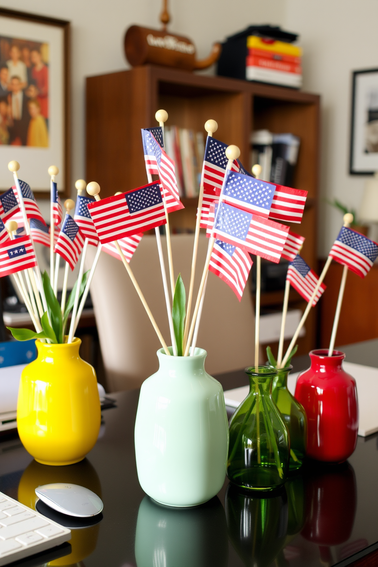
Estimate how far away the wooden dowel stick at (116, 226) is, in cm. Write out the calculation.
Endpoints: (158, 182), (164, 350)
Actual span ≈ 17.8 cm
Span in the image = √((164 - 158)² + (350 - 182)²) = 168 px
Focal length ≈ 600 px
Depth = focal length × actual span / span in the image = 600 × 17.8 / 168 = 63.6 cm
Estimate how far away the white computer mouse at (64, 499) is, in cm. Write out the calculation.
Endpoints: (34, 491), (103, 506)
Actual span ≈ 7.6 cm
Span in the image = √((103 - 34)² + (506 - 491)²) = 71 px
Depth = focal length × actual span / span in the image = 600 × 7.6 / 71 = 64.2 cm
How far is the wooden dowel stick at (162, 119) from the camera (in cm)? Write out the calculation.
Endpoints: (163, 110), (172, 296)
Actual span ≈ 20.1 cm
Span in the image = √((172 - 163)² + (296 - 110)²) = 186 px
Depth = focal length × actual span / span in the image = 600 × 20.1 / 186 = 64.8 cm
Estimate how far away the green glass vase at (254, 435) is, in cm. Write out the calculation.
Endpoints: (264, 366), (257, 490)
Actual span ≈ 14.5 cm
Span in the image = √((264 - 257)² + (490 - 366)²) = 124 px
Depth = focal length × actual span / span in the image = 600 × 14.5 / 124 = 70.2 cm
